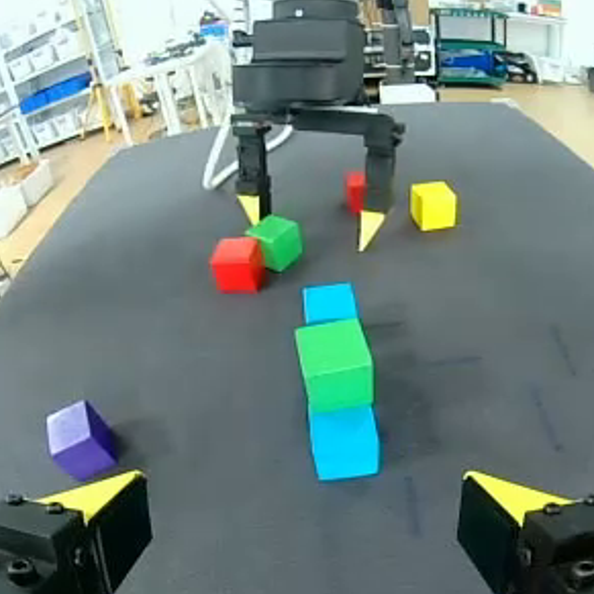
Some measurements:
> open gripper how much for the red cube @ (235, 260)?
37 mm
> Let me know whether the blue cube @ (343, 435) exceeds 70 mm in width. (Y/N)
N
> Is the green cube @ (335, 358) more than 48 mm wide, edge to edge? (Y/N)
N
